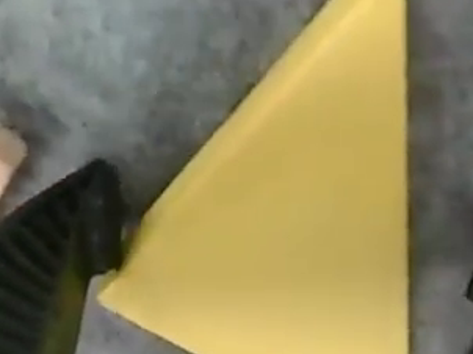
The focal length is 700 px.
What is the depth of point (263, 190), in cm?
10.7
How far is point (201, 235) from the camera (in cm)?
11.1
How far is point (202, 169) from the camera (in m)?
0.106
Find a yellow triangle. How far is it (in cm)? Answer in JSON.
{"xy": [265, 265], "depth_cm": 11.3}
